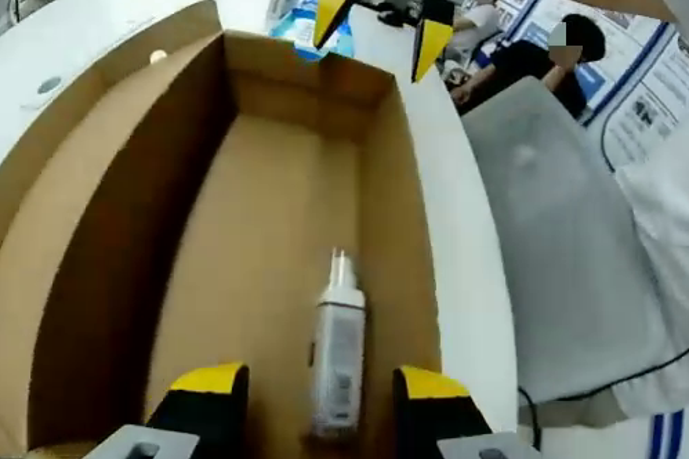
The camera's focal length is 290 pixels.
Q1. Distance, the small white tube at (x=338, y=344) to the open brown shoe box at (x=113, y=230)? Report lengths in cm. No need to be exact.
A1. About 13 centimetres

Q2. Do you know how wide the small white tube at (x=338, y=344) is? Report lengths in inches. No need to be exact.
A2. About 1 inch

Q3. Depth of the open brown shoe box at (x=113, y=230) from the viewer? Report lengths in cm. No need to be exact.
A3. About 12 centimetres

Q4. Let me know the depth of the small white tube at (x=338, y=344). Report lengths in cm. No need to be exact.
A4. About 15 centimetres

